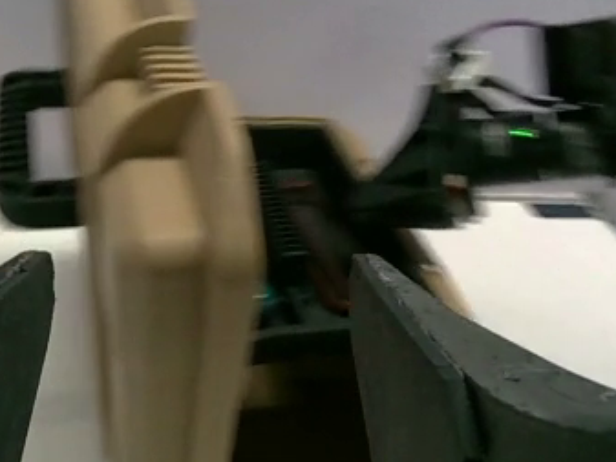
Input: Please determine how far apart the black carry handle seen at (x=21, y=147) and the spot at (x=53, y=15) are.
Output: 32.7 cm
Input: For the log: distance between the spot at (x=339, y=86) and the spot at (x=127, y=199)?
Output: 68.2 cm
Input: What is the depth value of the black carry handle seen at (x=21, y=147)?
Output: 44.6 cm
